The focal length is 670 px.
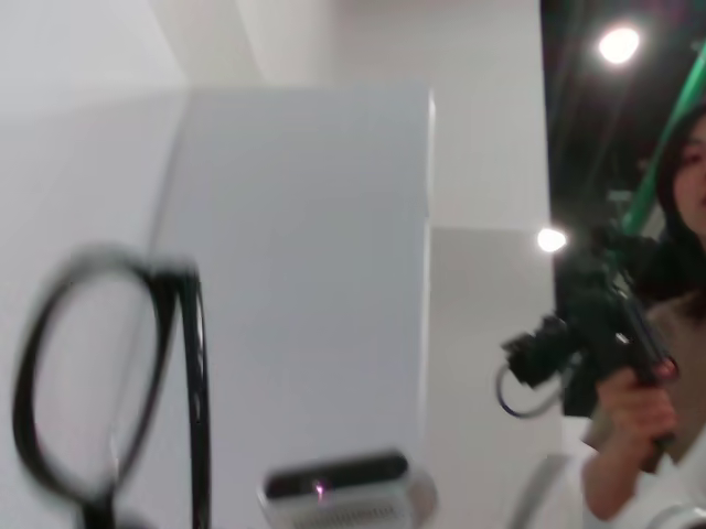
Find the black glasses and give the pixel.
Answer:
[102,375]

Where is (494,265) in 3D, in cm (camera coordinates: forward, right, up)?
(193.5, 42.9, 0.8)

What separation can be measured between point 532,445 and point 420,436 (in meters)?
1.037

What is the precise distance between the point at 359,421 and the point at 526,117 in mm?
1652

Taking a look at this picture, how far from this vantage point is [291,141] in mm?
973

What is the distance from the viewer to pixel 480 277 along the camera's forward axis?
192.2 cm

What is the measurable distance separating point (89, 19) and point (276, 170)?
30.0cm

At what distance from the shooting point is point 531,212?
2.003m

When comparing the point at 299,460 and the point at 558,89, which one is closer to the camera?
the point at 299,460

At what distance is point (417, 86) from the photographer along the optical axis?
3.273 ft

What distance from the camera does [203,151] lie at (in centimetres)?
98.8

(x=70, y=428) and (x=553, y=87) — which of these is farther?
(x=553, y=87)

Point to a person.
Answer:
(633, 410)

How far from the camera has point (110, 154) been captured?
2.702 feet

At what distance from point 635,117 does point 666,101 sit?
198mm

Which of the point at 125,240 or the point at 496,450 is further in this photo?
the point at 496,450

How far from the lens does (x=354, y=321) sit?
0.821m

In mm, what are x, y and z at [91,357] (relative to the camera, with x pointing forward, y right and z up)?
(773, -291, -103)

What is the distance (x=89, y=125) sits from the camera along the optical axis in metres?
0.780
